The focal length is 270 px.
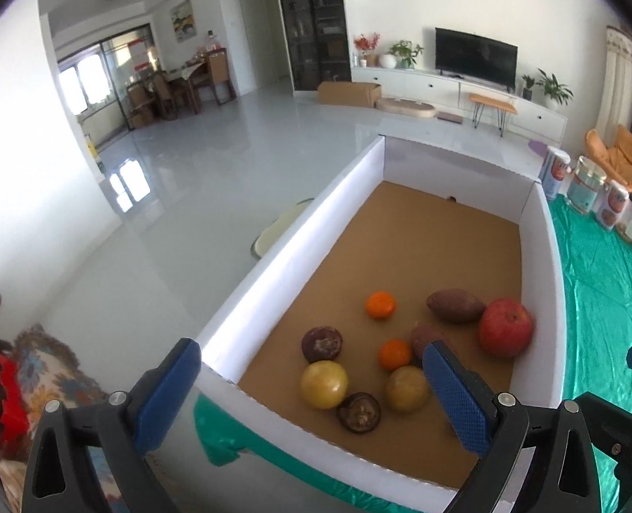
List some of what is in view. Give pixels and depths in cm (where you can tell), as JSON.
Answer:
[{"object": "red apple", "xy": [505, 327], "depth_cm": 23.1}, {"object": "white cardboard box", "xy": [288, 255], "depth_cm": 29.3}, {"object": "green cloth", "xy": [601, 307]}, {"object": "patterned cushion", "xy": [48, 368]}]

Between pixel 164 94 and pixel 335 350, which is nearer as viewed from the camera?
pixel 335 350

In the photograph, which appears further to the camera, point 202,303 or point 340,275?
point 202,303

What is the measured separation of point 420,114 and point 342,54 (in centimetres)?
119.6

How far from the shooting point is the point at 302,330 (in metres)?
0.31

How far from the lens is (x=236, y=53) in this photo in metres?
3.02

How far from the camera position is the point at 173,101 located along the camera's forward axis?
318.2 cm

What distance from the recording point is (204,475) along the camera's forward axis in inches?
14.08

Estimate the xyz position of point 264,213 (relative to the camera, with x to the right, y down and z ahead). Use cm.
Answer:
(-27.2, -22.7, 139.7)

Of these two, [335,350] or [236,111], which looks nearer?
[335,350]

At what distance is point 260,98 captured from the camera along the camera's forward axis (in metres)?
3.21

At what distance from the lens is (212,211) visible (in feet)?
4.84

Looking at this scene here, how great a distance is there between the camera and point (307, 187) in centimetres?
152.5

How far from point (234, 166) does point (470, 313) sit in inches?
74.14

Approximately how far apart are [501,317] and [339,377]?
0.623 ft

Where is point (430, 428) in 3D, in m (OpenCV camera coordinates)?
(0.119, 0.176, 0.215)

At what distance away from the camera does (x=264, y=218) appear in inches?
54.04

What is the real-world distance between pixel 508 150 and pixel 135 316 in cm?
279.7
